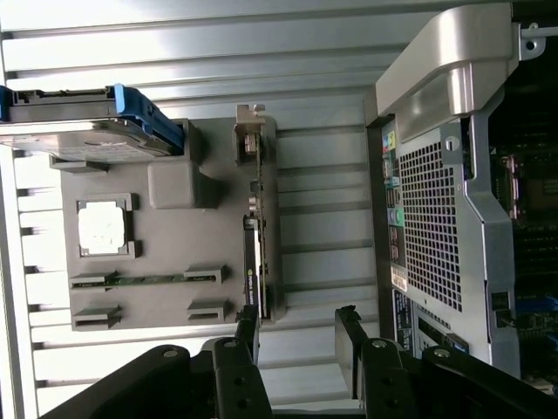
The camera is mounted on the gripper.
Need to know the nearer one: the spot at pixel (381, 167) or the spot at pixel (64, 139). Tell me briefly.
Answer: The spot at pixel (64, 139).
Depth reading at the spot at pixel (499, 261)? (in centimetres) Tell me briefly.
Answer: Somewhere near 18.7 cm.
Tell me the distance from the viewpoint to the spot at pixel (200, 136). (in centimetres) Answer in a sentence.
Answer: It's roughly 34.4 cm from the lens.
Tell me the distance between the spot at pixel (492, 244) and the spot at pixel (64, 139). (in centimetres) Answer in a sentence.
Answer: The distance is about 26.4 cm.
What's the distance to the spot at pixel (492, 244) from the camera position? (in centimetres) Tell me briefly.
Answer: About 18.7 cm.
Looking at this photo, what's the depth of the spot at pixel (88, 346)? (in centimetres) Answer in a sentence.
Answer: It's 35.7 cm away.
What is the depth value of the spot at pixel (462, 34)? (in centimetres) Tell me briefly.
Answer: Looks like 18.5 cm.
